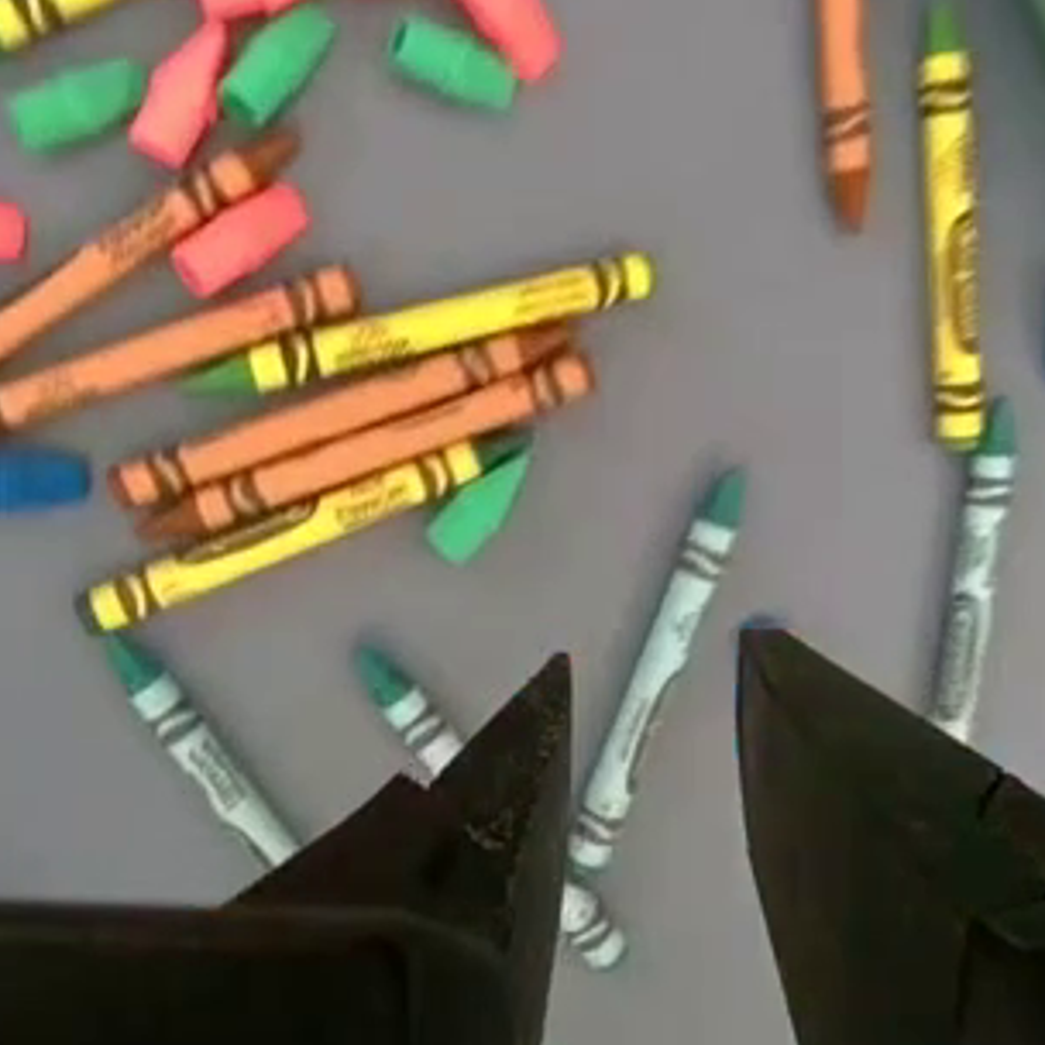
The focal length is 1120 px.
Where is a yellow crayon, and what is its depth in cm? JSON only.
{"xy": [943, 70], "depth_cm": 21.9}
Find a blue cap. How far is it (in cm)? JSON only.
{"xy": [5, 479], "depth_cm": 19.8}
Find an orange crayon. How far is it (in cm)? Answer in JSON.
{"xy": [242, 170], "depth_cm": 19.8}
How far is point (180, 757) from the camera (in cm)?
21.7
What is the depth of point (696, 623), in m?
0.23
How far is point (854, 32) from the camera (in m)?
0.22
